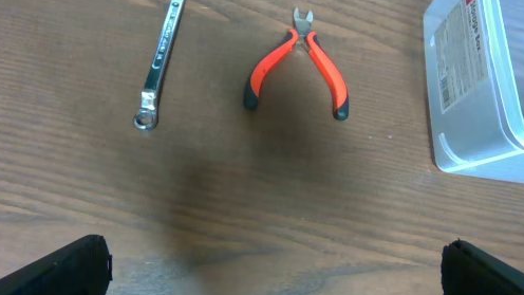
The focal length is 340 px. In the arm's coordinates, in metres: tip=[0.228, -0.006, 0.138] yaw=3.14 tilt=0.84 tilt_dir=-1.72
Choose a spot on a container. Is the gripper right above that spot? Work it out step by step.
Container: at (518, 19)
Where the gripper would land: (239, 263)
Error right in the image ≈ 0.270 m
Error up in the image ≈ 0.231 m
Image right, in the arm's axes = (cos(yaw), sin(yaw)) = (cos(3.14), sin(3.14)) = (-1.000, 0.002)
Image up, in the arm's axes = (-sin(yaw), cos(yaw)) = (-0.002, -1.000)
Move = error right × image right + error up × image up = 0.270 × (-1.000, 0.002) + 0.231 × (-0.002, -1.000) = (-0.270, -0.230) m
New position = tip + move = (0.228, -0.006) + (-0.270, -0.230) = (-0.042, -0.236) m
Distance to move = √((-0.270)² + (-0.230)²) = 0.355 m
Lined up (within 0.02 m)? 0.355 ≥ 0.02, so no
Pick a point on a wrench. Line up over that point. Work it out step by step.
Wrench: at (149, 113)
Where the gripper would land: (239, 263)
Error right in the image ≈ -0.072 m
Error up in the image ≈ 0.104 m
Image right, in the arm's axes = (cos(yaw), sin(yaw)) = (cos(3.14), sin(3.14)) = (-1.000, 0.002)
Image up, in the arm's axes = (-sin(yaw), cos(yaw)) = (-0.002, -1.000)
Move = error right × image right + error up × image up = -0.072 × (-1.000, 0.002) + 0.104 × (-0.002, -1.000) = (0.072, -0.104) m
New position = tip + move = (0.228, -0.006) + (0.072, -0.104) = (0.300, -0.110) m
Distance to move = √(0.072² + (-0.104)²) = 0.126 m
Already lined up (within 0.02 m)? 0.126 ≥ 0.02, so no
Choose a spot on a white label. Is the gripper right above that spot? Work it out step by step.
White label: at (459, 36)
Where the gripper would land: (239, 263)
Error right in the image ≈ 0.138 m
Error up in the image ≈ 0.145 m
Image right, in the arm's axes = (cos(yaw), sin(yaw)) = (cos(3.14), sin(3.14)) = (-1.000, 0.002)
Image up, in the arm's axes = (-sin(yaw), cos(yaw)) = (-0.002, -1.000)
Move = error right × image right + error up × image up = 0.138 × (-1.000, 0.002) + 0.145 × (-0.002, -1.000) = (-0.138, -0.145) m
New position = tip + move = (0.228, -0.006) + (-0.138, -0.145) = (0.090, -0.151) m
Distance to move = √((-0.138)² + (-0.145)²) = 0.200 m
Lined up (within 0.02 m)? 0.200 ≥ 0.02, so no
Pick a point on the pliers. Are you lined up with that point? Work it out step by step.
Pliers: at (301, 31)
Where the gripper would land: (239, 263)
Error right in the image ≈ 0.046 m
Error up in the image ≈ 0.193 m
Image right, in the arm's axes = (cos(yaw), sin(yaw)) = (cos(3.14), sin(3.14)) = (-1.000, 0.002)
Image up, in the arm's axes = (-sin(yaw), cos(yaw)) = (-0.002, -1.000)
Move = error right × image right + error up × image up = 0.046 × (-1.000, 0.002) + 0.193 × (-0.002, -1.000) = (-0.046, -0.193) m
New position = tip + move = (0.228, -0.006) + (-0.046, -0.193) = (0.182, -0.199) m
Distance to move = √((-0.046)² + (-0.193)²) = 0.198 m
Lined up (within 0.02 m)? 0.198 ≥ 0.02, so no
